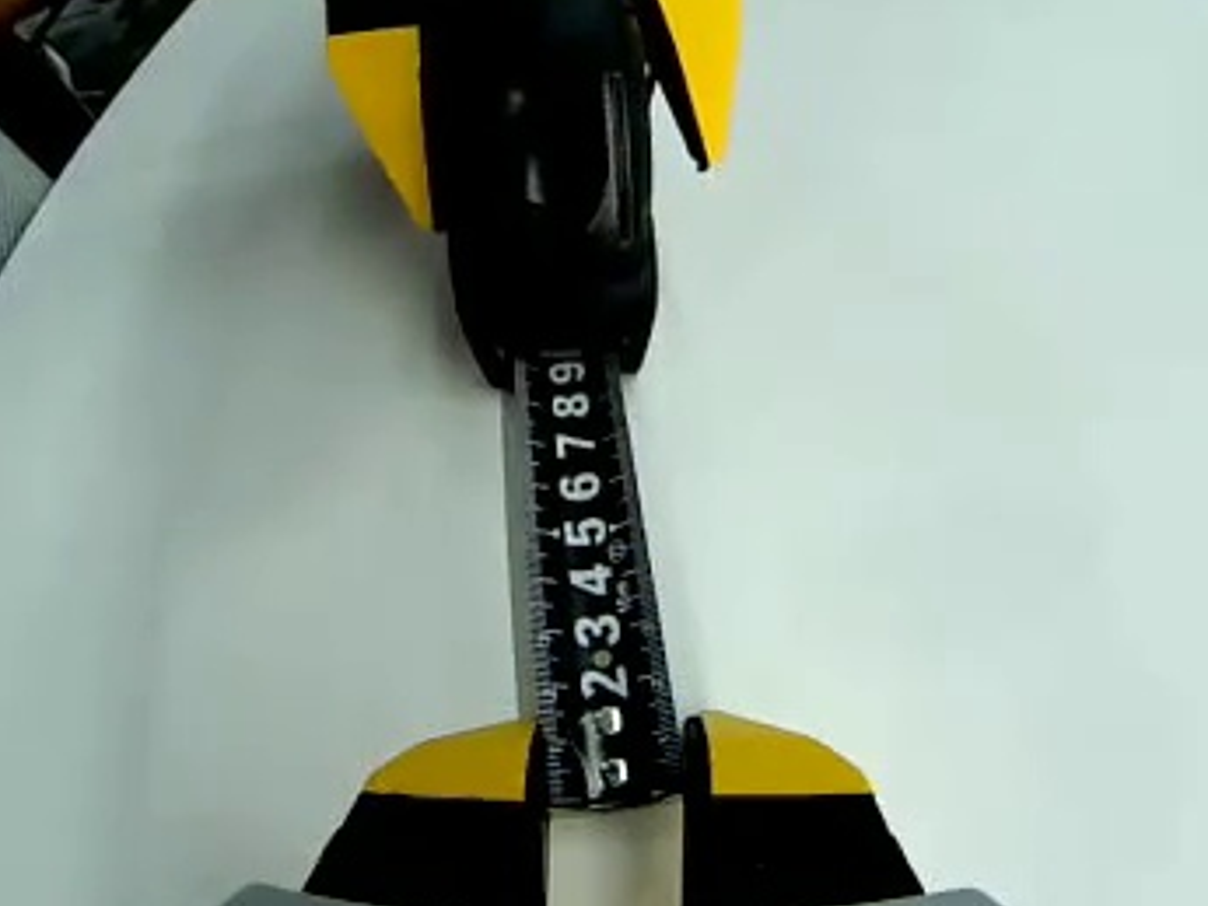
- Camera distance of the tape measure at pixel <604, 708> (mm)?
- 115 mm
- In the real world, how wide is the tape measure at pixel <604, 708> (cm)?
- 2.4 cm
